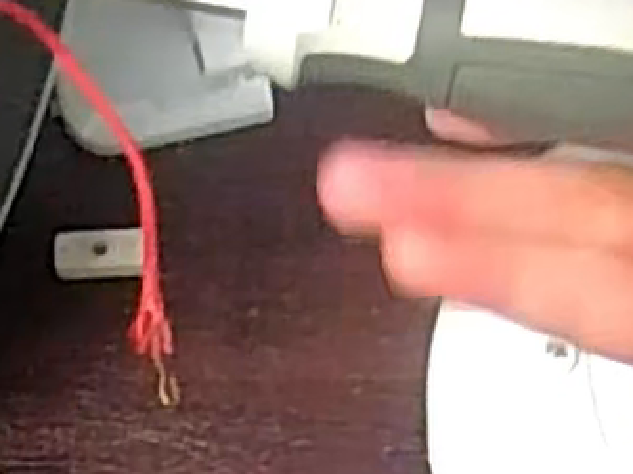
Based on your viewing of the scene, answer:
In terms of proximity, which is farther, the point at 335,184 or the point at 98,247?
the point at 98,247

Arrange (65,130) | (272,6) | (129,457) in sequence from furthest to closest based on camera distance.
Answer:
(65,130), (129,457), (272,6)

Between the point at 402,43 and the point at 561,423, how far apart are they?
0.487ft

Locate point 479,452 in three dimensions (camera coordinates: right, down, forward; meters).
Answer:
(0.040, 0.053, 0.323)

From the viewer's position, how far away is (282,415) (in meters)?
0.337

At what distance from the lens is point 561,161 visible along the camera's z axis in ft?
0.702

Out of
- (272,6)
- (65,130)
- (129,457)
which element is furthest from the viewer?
(65,130)

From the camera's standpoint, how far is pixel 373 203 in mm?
207

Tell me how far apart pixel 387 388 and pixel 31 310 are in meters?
0.098

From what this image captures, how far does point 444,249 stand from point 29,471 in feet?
0.530

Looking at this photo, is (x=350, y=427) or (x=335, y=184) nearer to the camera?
(x=335, y=184)

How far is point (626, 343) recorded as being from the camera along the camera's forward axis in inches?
8.31

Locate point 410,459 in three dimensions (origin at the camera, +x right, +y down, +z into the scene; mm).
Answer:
(24, 57, 329)

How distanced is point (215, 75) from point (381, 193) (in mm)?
182

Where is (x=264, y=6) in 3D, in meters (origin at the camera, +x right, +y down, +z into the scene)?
(-0.008, -0.035, 0.198)

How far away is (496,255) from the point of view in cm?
20.9

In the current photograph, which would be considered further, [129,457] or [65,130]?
[65,130]

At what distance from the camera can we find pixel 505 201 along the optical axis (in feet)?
0.693

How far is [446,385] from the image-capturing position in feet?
1.085

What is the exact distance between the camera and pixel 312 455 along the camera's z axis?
1.088ft

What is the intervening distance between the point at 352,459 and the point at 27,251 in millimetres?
106

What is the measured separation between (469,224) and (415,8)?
3.5 cm

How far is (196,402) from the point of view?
0.336m
